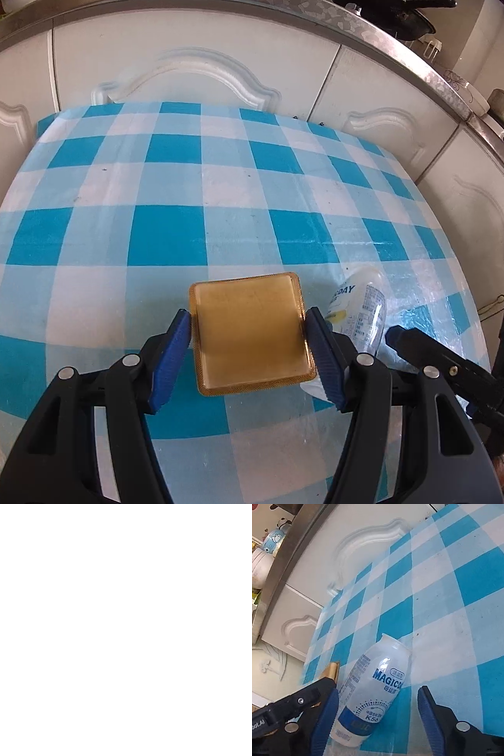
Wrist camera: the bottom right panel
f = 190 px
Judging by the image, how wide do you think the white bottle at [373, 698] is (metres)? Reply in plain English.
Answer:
That'd be about 0.041 metres.
